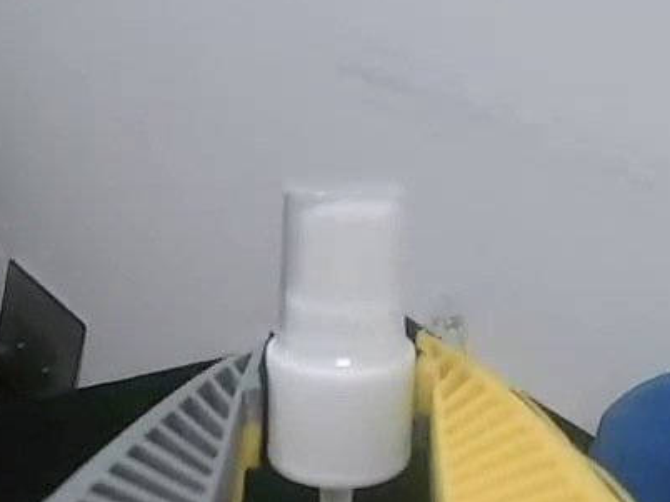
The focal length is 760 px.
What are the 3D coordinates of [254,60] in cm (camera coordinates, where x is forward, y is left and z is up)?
(79.3, 8.5, 20.0)

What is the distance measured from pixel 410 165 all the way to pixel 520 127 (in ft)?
0.371

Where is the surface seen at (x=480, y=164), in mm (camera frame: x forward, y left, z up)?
(619, -121, 72)

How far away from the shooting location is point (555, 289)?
0.586 metres

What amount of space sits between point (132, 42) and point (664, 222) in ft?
2.213

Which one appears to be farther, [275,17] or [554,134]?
[275,17]

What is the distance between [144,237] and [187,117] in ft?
0.577

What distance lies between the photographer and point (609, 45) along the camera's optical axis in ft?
1.755

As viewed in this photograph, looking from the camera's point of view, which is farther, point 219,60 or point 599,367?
point 219,60

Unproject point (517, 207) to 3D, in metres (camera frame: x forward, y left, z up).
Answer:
(0.601, -0.147, 0.035)

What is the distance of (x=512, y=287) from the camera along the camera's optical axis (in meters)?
0.612

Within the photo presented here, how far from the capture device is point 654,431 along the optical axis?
17.73 inches

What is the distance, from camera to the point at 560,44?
0.560m

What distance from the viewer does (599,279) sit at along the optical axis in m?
0.561

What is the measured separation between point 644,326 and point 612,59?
194 mm

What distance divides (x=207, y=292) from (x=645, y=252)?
517 mm

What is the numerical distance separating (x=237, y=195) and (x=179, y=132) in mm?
123

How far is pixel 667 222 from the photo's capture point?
52.3 centimetres

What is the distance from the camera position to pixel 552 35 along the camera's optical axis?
1.850 feet

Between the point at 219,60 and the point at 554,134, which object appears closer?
the point at 554,134

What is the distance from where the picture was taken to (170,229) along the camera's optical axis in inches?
36.49
